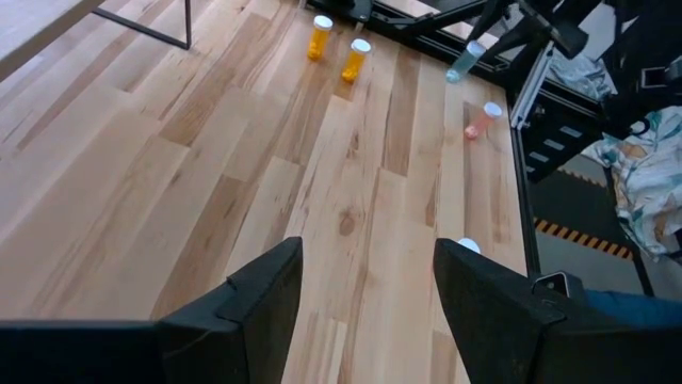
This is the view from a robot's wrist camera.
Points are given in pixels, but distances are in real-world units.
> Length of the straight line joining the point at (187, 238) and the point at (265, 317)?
0.310 m.
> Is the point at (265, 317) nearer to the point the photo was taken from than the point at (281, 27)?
Yes.
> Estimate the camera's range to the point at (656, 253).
1.931 m.
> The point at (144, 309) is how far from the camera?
0.302 m.
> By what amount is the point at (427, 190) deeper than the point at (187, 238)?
0.132 m.
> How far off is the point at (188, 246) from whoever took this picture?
0.340 m.
